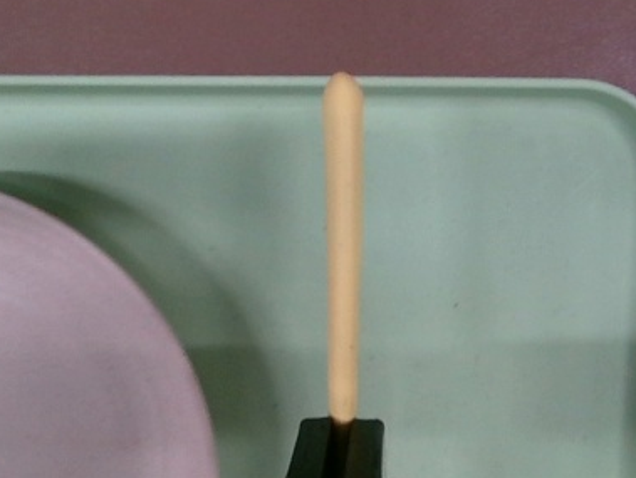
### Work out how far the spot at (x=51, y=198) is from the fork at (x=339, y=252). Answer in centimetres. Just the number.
13

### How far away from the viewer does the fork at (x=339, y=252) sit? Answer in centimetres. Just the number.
15

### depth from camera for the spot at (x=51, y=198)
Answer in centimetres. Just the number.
24

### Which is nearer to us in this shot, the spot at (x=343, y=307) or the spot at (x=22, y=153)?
spot at (x=343, y=307)

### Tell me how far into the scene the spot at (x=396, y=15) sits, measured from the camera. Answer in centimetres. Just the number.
21

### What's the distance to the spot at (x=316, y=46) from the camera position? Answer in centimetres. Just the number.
22

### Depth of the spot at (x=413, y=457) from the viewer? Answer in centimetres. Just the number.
23

